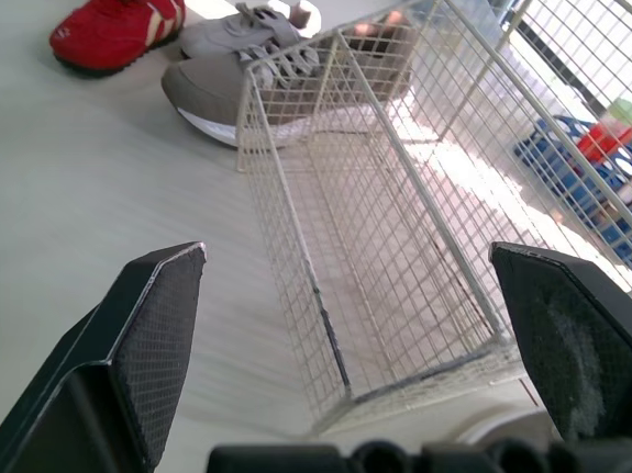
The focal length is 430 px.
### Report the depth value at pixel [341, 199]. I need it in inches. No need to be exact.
16

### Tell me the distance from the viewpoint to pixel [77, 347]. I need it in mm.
60

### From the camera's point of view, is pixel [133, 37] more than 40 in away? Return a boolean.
False

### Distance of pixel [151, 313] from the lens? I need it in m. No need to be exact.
0.07

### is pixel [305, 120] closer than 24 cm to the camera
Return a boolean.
False

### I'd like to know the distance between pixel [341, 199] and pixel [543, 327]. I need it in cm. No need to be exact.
33

